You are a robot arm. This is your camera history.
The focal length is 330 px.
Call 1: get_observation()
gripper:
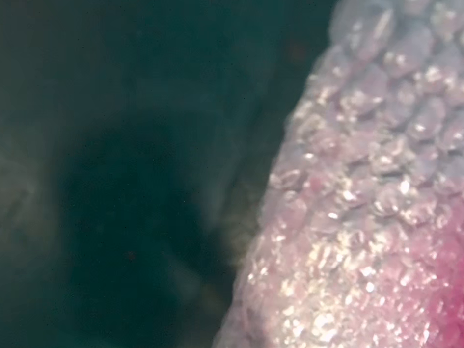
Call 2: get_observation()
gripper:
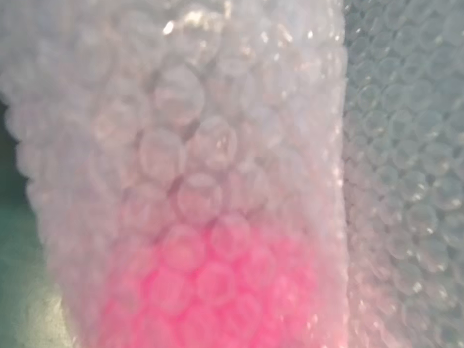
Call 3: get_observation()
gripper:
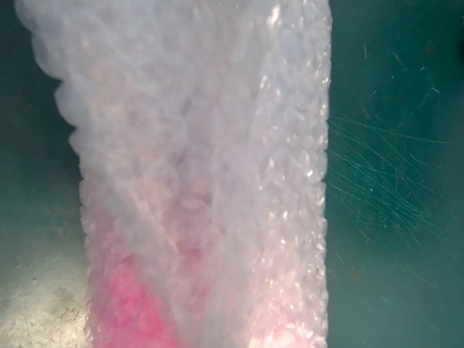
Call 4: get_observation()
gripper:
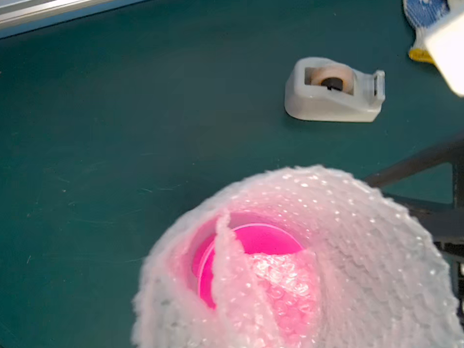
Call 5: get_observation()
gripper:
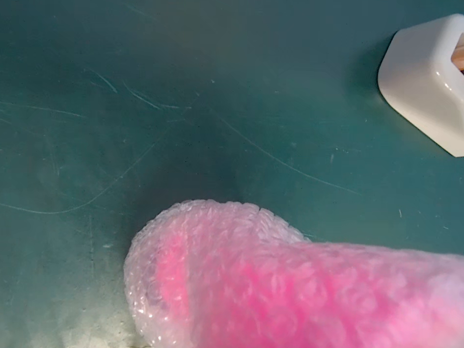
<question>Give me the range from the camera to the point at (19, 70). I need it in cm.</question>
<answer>17.3 cm</answer>
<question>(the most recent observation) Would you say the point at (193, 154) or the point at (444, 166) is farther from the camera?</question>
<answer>The point at (444, 166)</answer>
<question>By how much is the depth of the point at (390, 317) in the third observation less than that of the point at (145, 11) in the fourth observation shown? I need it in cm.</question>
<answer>21.7 cm</answer>
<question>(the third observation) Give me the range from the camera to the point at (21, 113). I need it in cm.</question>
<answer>13.4 cm</answer>
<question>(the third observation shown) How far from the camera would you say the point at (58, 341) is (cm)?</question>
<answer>15.8 cm</answer>
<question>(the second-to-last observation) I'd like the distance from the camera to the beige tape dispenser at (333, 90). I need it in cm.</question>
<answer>38.6 cm</answer>
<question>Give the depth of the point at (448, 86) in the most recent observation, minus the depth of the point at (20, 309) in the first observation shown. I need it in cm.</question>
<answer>14.3 cm</answer>
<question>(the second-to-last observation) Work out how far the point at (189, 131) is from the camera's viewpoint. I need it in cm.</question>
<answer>41.9 cm</answer>
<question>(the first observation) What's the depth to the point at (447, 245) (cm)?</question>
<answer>9.5 cm</answer>
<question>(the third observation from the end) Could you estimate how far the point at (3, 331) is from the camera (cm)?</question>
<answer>14.9 cm</answer>
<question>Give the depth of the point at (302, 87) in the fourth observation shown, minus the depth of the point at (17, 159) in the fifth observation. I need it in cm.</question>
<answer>20.4 cm</answer>
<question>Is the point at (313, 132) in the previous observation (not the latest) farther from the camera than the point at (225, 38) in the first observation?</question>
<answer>Yes</answer>
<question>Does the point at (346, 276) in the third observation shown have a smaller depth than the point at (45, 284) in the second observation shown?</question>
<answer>No</answer>
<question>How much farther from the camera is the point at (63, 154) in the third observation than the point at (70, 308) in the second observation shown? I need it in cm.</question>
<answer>4.1 cm</answer>
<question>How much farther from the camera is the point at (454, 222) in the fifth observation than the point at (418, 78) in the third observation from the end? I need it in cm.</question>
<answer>10.9 cm</answer>
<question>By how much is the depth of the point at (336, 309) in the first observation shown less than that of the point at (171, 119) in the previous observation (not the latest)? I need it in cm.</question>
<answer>32.5 cm</answer>
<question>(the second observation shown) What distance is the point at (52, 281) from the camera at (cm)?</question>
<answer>14.7 cm</answer>
